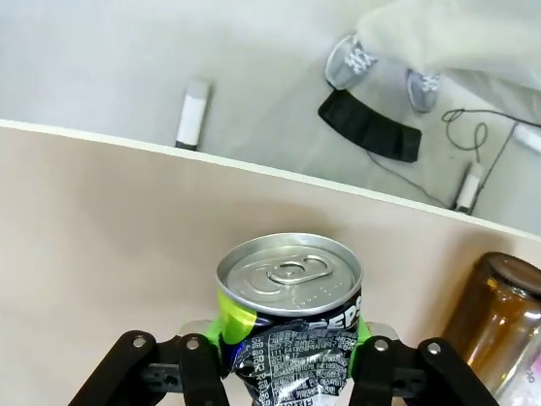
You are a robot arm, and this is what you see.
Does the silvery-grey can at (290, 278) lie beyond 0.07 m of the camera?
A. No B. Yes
B

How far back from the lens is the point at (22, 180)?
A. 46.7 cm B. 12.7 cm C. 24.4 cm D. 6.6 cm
B

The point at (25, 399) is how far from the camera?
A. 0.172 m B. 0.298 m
A

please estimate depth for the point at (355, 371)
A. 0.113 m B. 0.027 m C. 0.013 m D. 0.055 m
A

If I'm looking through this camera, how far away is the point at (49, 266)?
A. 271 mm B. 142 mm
B

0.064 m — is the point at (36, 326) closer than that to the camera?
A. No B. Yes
A

